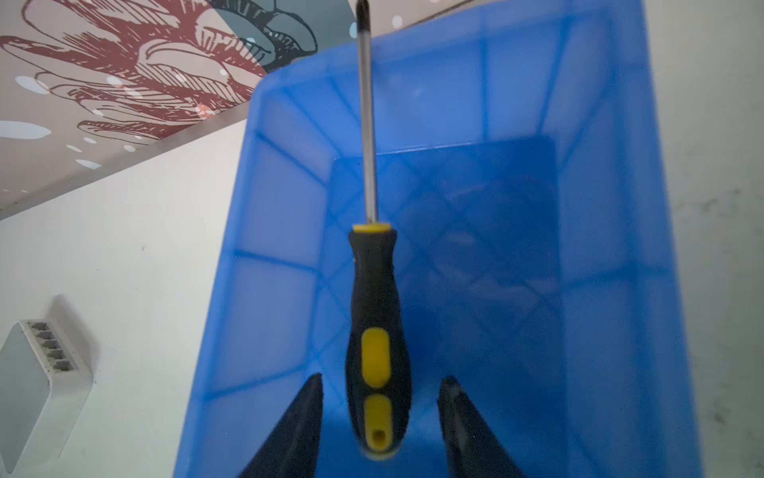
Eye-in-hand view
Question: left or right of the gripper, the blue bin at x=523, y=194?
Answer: Right, as far as I can tell.

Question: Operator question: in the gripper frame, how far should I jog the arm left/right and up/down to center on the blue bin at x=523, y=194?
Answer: Shift 6.4 centimeters to the right and 4.9 centimeters up.

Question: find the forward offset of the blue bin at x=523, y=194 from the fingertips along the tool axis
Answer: Looks like 5.4 centimeters.

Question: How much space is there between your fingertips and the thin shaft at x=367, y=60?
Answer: It's 11.0 centimeters.

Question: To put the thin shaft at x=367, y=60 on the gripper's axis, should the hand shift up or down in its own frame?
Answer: The gripper should go up.

